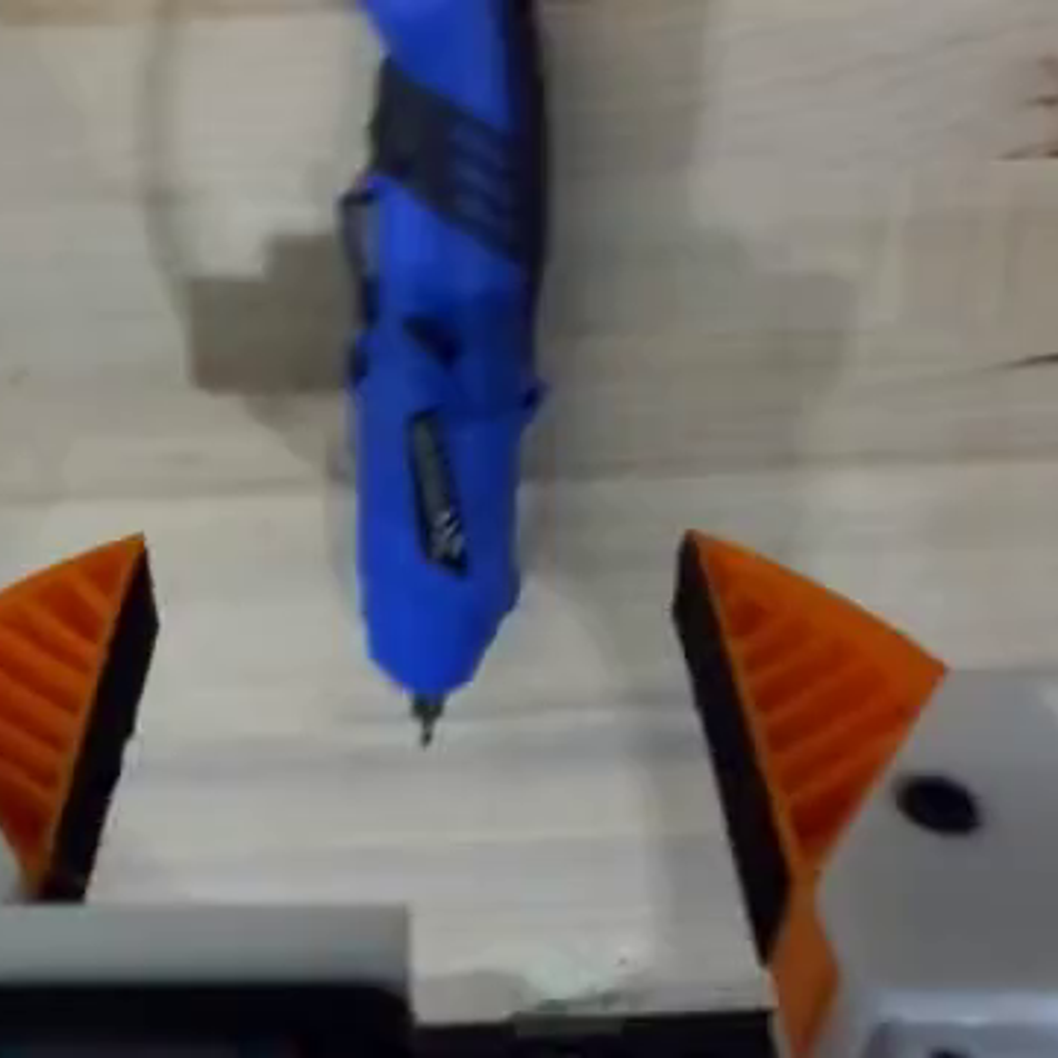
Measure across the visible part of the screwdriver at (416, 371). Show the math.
Actual size ≈ 5.0 cm
Edge pixels: (351, 371), (536, 371)
Apparent size = 536 - 351 = 185 px
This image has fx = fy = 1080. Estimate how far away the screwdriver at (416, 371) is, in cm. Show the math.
Depth = focal length * actual size / apparent size = 1080 * 5.0 / 185 = 29.2 cm
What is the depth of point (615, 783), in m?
0.39
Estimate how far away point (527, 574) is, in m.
0.35
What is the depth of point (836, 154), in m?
0.30
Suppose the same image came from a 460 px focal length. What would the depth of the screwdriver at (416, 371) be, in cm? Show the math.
Depth = focal length * actual size / apparent size = 460 * 5.0 / 185 = 12.4 cm
